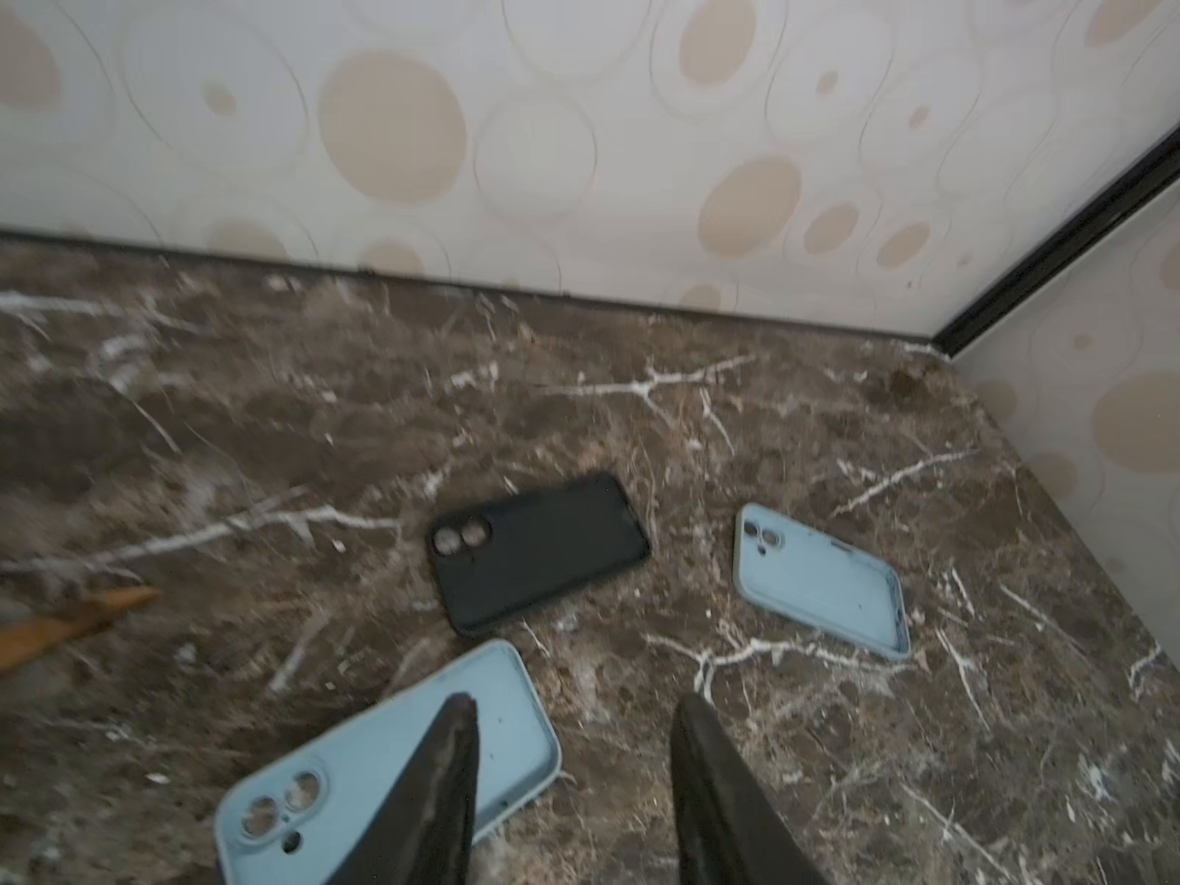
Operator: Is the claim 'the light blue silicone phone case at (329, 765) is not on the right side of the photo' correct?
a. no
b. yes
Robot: b
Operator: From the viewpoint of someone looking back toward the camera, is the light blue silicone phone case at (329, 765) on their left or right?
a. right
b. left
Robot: a
